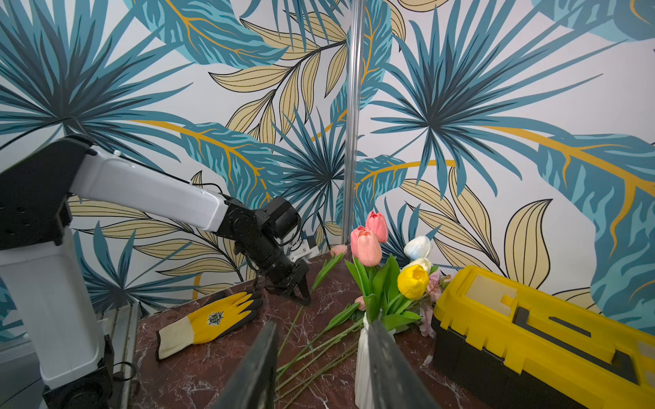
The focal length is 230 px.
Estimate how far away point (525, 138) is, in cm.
47.8
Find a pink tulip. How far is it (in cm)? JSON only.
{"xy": [376, 223], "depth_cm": 33.9}
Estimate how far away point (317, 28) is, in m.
0.71
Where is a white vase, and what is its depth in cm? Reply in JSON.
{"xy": [362, 374], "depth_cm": 39.6}
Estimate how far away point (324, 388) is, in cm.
45.6
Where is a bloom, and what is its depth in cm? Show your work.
Location: (412, 277)
Endpoints: (403, 294), (423, 268)
Size in pixels = sqrt((423 - 403)^2 + (294 - 268)^2) = 33 px
Actual size ≈ 3.8 cm
Depth = focal length * actual size / size in pixels = 230 * 3.8 / 33 = 26.5 cm
